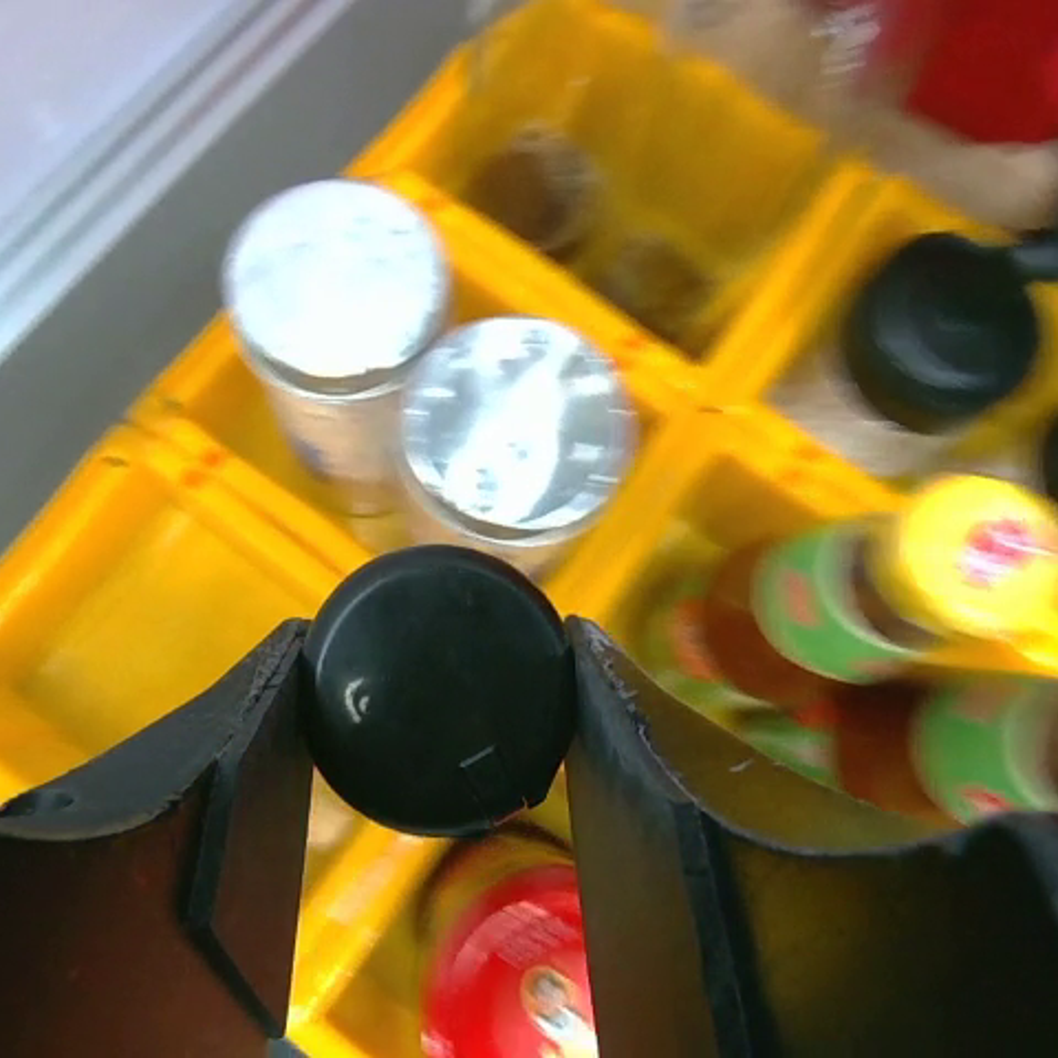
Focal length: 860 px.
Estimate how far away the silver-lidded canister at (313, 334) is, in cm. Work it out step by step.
Actual size ≈ 4.9 cm
Endpoints: (228, 310), (410, 363)
Size in pixels = sqrt((410 - 228)^2 + (363 - 310)^2) = 190 px
Distance from the camera = focal length * actual size / size in pixels = 860 * 4.9 / 190 = 22.2 cm
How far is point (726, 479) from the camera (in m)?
0.308
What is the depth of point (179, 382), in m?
0.332
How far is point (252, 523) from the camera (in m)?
0.281
